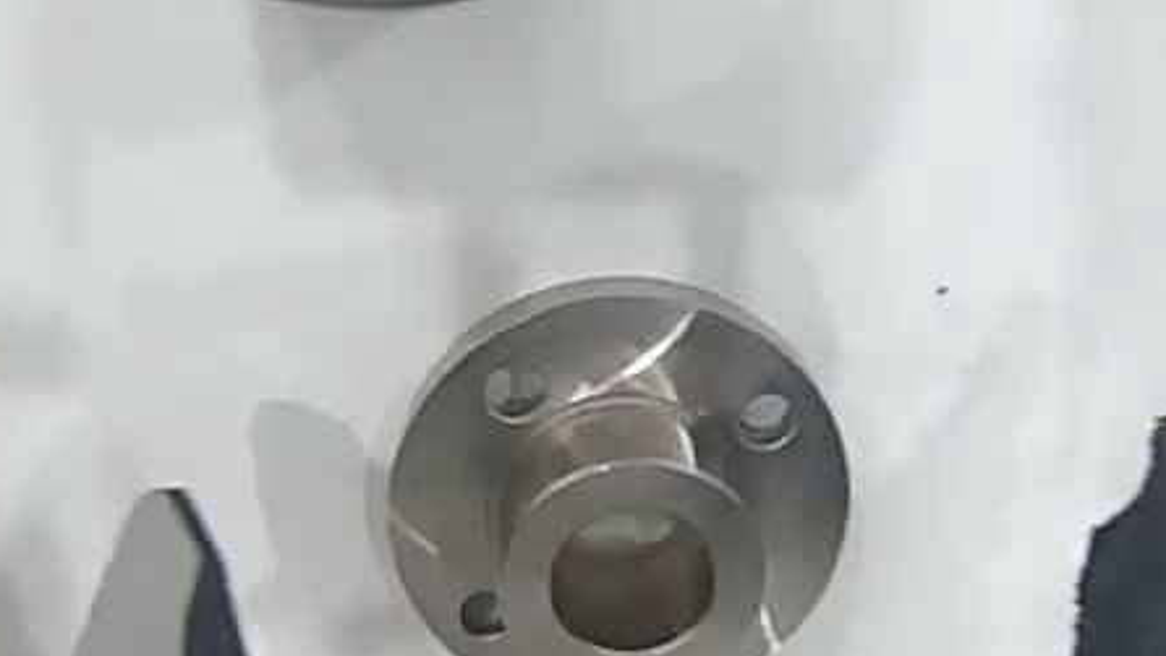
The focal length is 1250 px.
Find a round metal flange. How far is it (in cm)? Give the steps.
Location: (626, 479)
Opposite edges: (388, 495), (848, 495)
Apparent size = 848 − 388 = 460 px
Real size ≈ 5.5 cm
Depth = focal length × real size ÷ apparent size = 1250 × 5.5 ÷ 460 = 14.9 cm
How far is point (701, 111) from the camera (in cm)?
13.9
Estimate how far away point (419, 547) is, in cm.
14.9
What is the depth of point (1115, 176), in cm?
14.6
